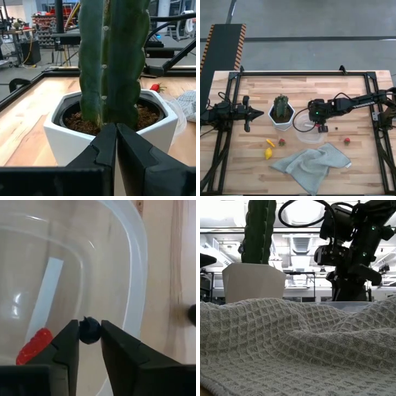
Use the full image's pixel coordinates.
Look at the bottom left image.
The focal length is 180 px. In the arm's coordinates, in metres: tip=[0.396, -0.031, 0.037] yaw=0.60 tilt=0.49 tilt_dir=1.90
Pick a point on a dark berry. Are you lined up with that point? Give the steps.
Dark berry: at (89, 330)
Going straight down, the gripper lands at: (93, 327)
Error right in the picture ≈ -0.003 m
Error up in the picture ≈ -0.001 m
Picture right, in the arm's axes = (cos(yaw), sin(yaw)) = (cos(0.60), sin(0.60)) = (0.825, 0.565)
Picture up, in the arm's axes = (-sin(yaw), cos(yaw)) = (-0.565, 0.825)
Move = error right × picture right + error up × picture up = -0.003 × (0.825, 0.565) + (-0.001) × (-0.565, 0.825) = (-0.002, -0.003) m
Goal = tip + move = (0.396, -0.031) + (-0.002, -0.003) = (0.394, -0.034) m
Length of the move = √((-0.002)² + (-0.003)²) = 0.004 m
Lined up (within 0.02 m)? 0.004 < 0.02, so yes
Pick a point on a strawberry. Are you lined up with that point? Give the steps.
Strawberry: at (35, 346)
Going straight down, the gripper lands at: (93, 327)
Error right in the picture ≈ -0.036 m
Error up in the picture ≈ -0.014 m
Picture right, in the arm's axes = (cos(yaw), sin(yaw)) = (cos(0.60), sin(0.60)) = (0.825, 0.565)
Picture up, in the arm's axes = (-sin(yaw), cos(yaw)) = (-0.565, 0.825)
Move = error right × picture right + error up × picture up = -0.036 × (0.825, 0.565) + (-0.014) × (-0.565, 0.825) = (-0.022, -0.032) m
Goal = tip + move = (0.396, -0.031) + (-0.022, -0.032) = (0.374, -0.063) m
Length of the move = √((-0.022)² + (-0.032)²) = 0.039 m
Lined up (within 0.02 m)? 0.039 ≥ 0.02, so no
